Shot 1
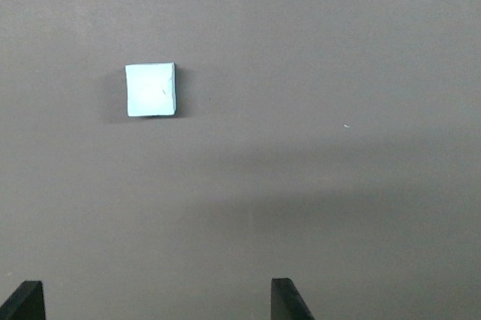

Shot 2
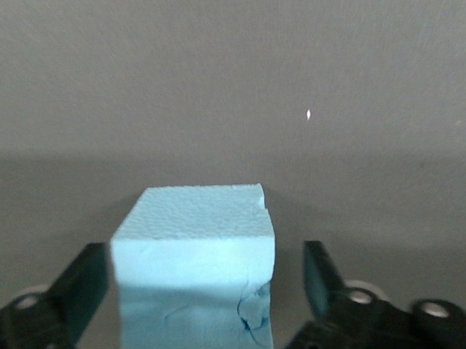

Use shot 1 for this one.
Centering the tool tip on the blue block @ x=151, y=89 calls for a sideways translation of 3.1 centimeters to the left.
